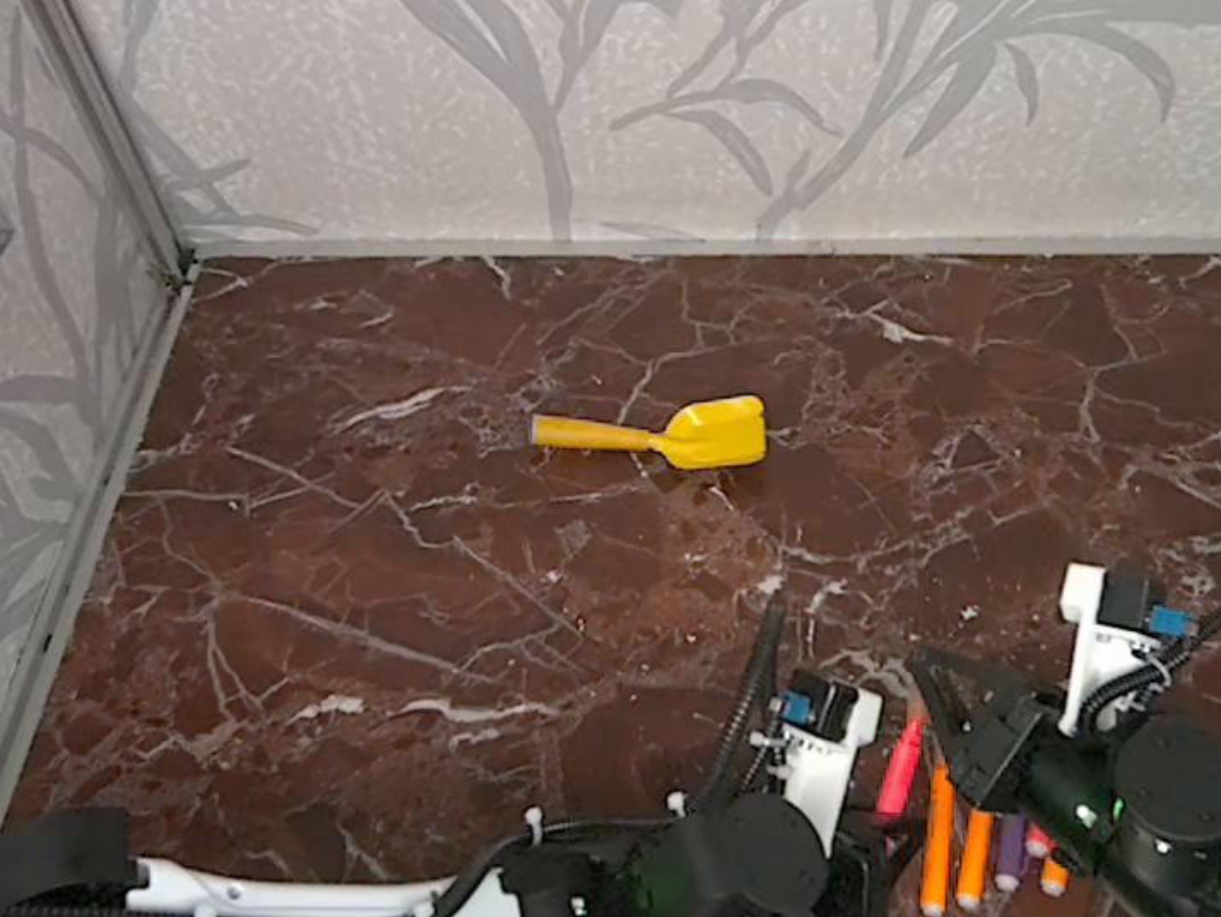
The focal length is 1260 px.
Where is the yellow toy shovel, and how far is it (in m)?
(715, 431), 1.099 m
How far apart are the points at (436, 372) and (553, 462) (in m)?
0.154
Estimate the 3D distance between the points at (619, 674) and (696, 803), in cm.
38.6
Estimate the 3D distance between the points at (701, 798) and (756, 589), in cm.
42.6
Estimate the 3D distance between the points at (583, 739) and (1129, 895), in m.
0.432
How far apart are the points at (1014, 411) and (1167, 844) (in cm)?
59.4
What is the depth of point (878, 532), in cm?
104.1
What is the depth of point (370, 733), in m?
0.928
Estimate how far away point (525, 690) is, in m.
0.949
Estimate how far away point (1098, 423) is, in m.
1.105
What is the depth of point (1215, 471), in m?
1.080
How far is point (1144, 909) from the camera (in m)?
0.612
